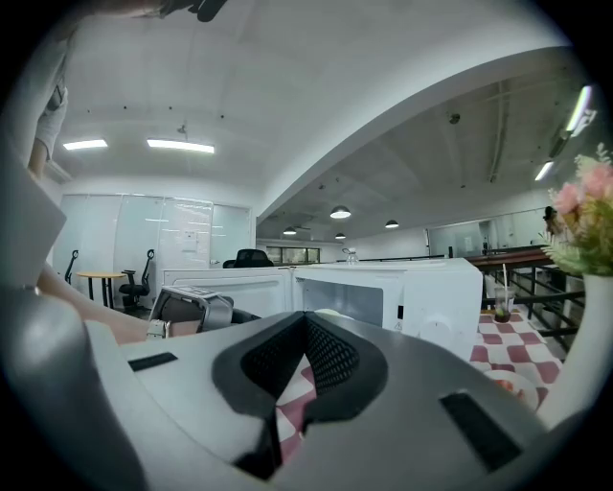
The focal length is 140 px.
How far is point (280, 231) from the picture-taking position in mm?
5813

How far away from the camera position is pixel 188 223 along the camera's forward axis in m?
2.66

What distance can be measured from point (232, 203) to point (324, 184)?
250.4cm

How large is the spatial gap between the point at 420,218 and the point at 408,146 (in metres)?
2.97

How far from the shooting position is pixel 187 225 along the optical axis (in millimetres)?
2652

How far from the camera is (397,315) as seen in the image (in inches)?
7.86

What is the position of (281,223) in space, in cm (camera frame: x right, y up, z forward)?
(-109.4, 82.7, 580.9)

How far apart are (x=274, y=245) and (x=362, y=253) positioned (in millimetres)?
3663

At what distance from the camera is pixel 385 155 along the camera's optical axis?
281.0cm

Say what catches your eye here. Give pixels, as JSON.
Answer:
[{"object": "microwave", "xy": [383, 292]}]

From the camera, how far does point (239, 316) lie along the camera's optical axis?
17.4 centimetres

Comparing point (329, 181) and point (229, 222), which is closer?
point (229, 222)

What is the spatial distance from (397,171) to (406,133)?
1293 mm

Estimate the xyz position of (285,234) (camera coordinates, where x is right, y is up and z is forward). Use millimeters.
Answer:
(-882, 389, 5738)

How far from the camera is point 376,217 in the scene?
5616 mm

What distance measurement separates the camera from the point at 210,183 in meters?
2.95

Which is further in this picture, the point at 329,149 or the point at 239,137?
the point at 239,137

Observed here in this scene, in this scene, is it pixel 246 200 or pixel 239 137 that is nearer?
pixel 239 137
